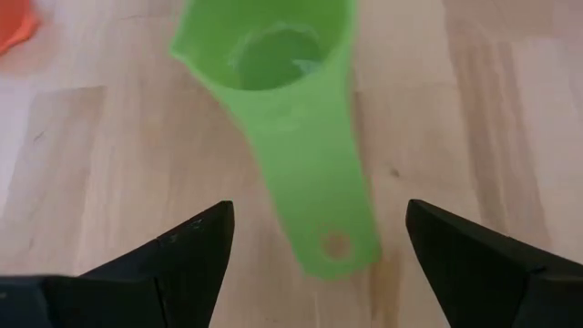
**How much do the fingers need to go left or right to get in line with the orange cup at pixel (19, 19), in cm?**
left by 18.3 centimetres

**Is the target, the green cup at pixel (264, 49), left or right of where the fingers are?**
left

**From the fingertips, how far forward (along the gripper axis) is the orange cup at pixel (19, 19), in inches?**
~4.3 inches

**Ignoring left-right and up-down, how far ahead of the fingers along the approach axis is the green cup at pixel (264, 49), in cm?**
~6.5 centimetres

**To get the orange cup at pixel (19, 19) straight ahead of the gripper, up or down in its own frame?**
up

